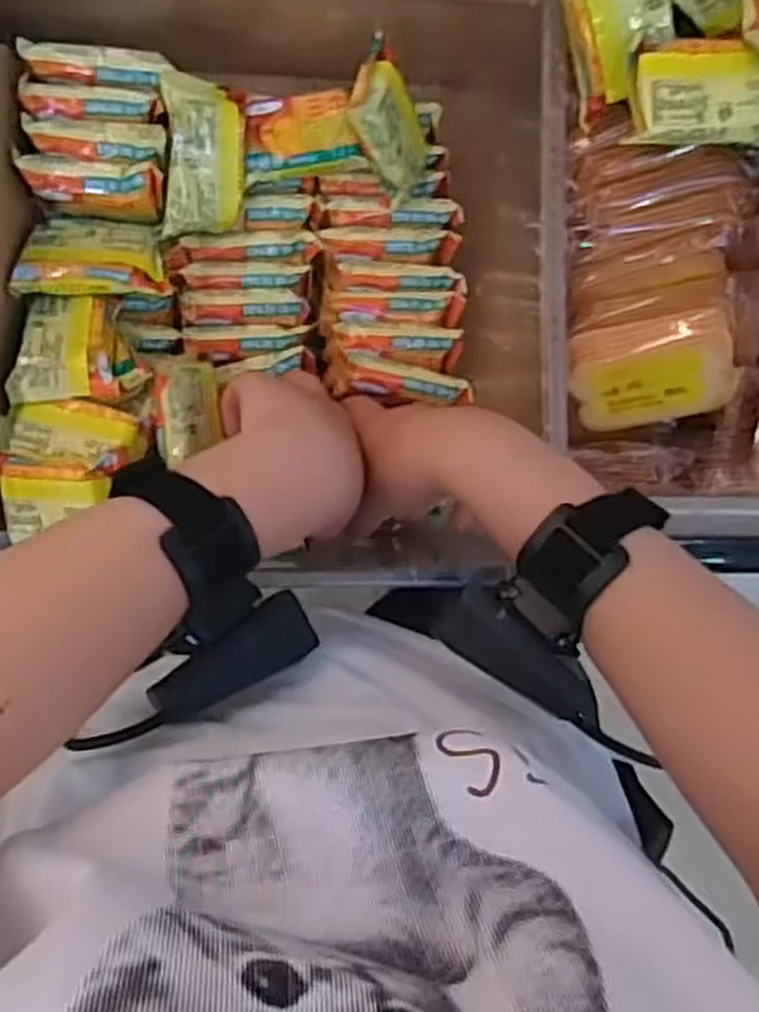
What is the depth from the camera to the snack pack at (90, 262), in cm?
48.0
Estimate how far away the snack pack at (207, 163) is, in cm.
48.0
